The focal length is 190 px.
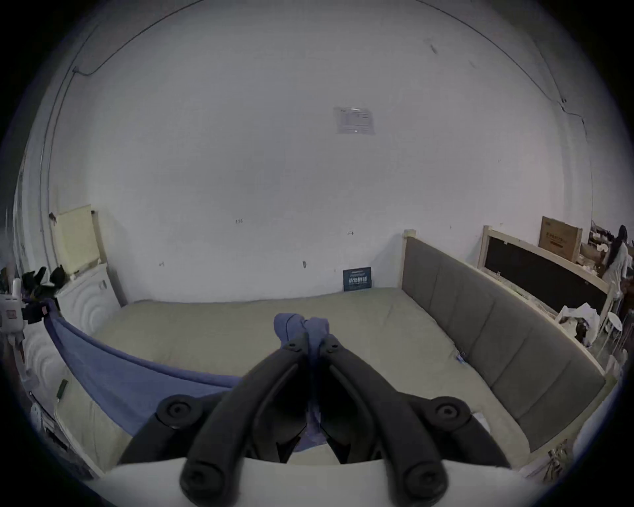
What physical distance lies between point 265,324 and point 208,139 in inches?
41.11

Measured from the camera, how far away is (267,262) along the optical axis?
104.7 cm

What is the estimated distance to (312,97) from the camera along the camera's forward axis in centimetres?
78.0

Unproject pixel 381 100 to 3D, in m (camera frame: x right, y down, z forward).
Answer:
(0.370, -0.881, 0.799)

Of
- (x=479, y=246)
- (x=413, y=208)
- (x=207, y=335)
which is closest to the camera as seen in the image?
(x=207, y=335)

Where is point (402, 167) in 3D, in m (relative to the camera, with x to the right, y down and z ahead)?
(0.495, -0.501, 0.939)

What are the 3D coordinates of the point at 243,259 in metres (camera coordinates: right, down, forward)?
(-0.424, 0.033, 1.027)

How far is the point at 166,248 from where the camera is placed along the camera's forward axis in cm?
95.8

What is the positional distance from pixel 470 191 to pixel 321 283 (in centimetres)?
125.0

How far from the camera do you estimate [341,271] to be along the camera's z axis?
1.103 meters

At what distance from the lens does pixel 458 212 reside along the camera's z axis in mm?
1053

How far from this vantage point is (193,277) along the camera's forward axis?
1.028 metres

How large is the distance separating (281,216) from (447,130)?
1.227 meters

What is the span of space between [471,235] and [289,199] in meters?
1.350

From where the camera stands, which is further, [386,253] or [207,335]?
[386,253]

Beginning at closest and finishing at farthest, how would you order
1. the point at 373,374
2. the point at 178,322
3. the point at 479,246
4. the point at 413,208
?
the point at 373,374 < the point at 178,322 < the point at 413,208 < the point at 479,246

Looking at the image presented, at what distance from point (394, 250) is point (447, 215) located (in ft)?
1.553

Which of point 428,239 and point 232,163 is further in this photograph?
point 428,239

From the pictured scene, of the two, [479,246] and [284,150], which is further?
[479,246]

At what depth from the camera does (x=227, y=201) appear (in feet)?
3.032

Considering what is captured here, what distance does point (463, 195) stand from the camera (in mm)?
1015

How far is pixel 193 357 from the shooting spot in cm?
59.8

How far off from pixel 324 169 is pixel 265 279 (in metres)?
0.698
